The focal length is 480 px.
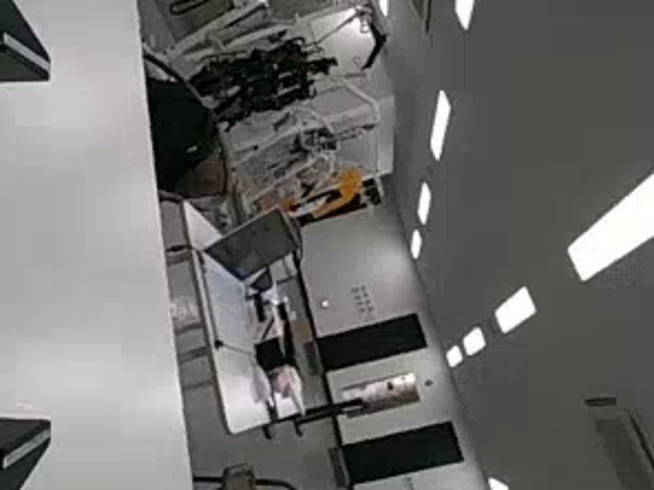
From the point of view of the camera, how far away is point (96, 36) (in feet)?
2.089

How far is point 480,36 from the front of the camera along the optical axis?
4.265m

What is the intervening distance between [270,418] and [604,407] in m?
3.308

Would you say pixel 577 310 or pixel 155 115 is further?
pixel 577 310

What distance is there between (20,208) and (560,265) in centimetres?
422.6

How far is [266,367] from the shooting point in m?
1.513

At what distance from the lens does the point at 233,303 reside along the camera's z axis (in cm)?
136.2

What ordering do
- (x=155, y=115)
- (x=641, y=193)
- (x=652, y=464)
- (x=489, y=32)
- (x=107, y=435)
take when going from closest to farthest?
(x=107, y=435), (x=155, y=115), (x=641, y=193), (x=652, y=464), (x=489, y=32)

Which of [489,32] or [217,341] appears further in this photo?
[489,32]

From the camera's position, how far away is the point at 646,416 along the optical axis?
3.354 metres

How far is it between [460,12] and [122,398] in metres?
4.796

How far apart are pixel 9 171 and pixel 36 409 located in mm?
187

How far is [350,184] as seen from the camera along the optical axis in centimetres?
666.9

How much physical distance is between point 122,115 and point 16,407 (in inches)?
17.92

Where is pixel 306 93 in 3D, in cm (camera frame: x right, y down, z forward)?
(-15.8, -107.9, 342.7)

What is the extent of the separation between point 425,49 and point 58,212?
19.746ft

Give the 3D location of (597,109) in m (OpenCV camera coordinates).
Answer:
(1.564, -0.792, 2.950)

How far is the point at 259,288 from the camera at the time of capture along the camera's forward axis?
1561 millimetres

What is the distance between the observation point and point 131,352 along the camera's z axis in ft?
1.586

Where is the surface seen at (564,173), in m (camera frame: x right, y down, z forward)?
(1.652, -0.503, 3.535)

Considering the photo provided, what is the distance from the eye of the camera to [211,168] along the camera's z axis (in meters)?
1.664

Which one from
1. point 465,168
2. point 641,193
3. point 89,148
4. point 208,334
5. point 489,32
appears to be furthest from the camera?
point 465,168

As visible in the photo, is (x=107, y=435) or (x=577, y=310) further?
(x=577, y=310)
